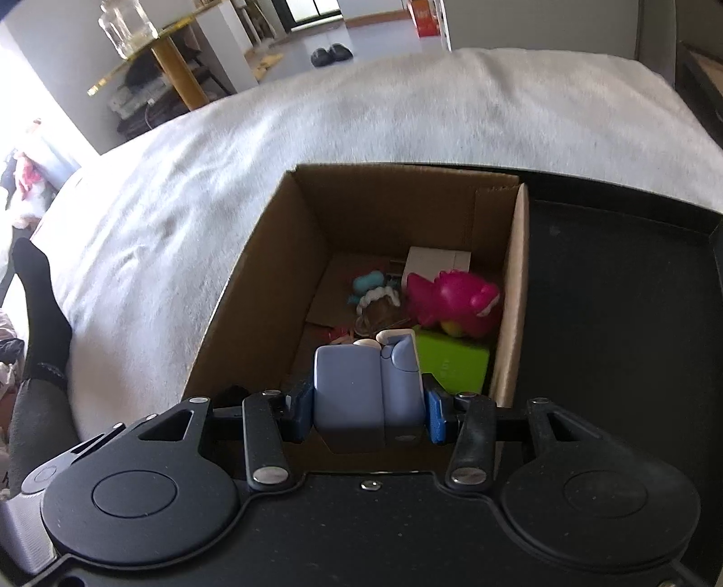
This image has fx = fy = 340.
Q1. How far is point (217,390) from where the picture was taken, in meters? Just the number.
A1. 0.165

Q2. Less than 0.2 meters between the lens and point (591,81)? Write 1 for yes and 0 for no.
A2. 0

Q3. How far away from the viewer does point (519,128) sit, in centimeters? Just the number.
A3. 32.7

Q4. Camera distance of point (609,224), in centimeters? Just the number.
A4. 23.0

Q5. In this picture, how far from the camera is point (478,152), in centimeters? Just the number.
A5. 32.1

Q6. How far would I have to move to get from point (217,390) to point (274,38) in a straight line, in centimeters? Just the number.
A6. 322.7

